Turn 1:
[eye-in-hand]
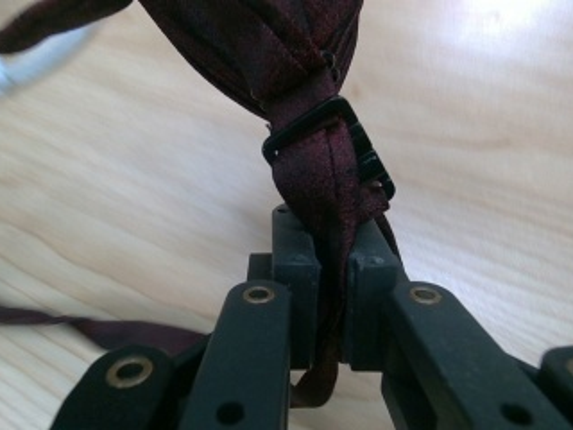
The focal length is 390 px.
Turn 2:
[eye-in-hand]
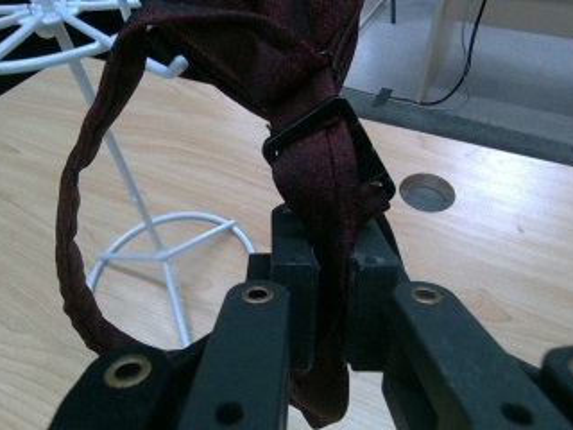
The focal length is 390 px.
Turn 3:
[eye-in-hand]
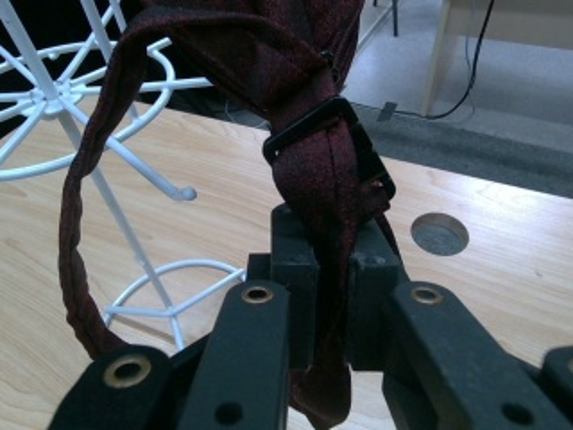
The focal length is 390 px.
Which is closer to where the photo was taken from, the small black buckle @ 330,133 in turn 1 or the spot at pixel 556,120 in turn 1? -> The small black buckle @ 330,133 in turn 1
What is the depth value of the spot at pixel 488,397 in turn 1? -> 2.0 in
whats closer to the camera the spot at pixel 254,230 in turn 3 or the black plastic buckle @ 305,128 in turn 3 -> The black plastic buckle @ 305,128 in turn 3
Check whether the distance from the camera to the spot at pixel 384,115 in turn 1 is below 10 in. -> Yes
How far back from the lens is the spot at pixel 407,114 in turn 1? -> 6.7 in
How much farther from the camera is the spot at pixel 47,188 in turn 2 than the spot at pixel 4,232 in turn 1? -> 8.8 in
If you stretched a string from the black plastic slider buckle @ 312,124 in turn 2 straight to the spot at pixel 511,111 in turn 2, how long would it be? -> 65.7 in
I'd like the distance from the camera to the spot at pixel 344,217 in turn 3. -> 3.3 in
